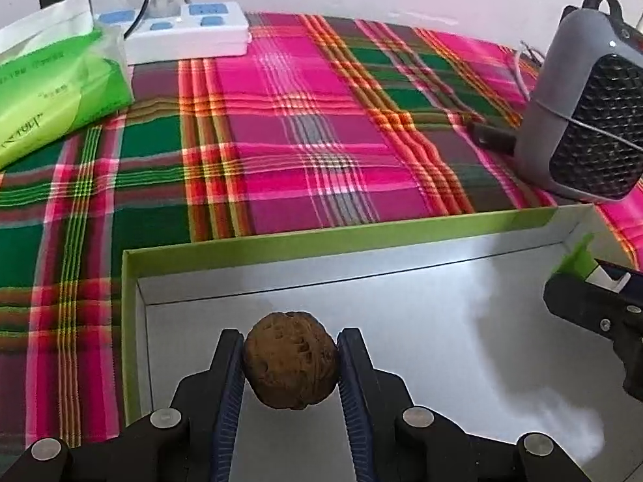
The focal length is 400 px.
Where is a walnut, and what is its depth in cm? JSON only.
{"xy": [290, 368], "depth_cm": 10.4}
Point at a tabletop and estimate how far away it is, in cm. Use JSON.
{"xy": [28, 252], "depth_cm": 15.9}
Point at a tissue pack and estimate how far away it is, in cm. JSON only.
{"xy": [23, 101], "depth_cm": 18.5}
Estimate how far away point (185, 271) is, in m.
0.14
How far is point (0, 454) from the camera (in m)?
0.10
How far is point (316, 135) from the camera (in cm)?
23.9
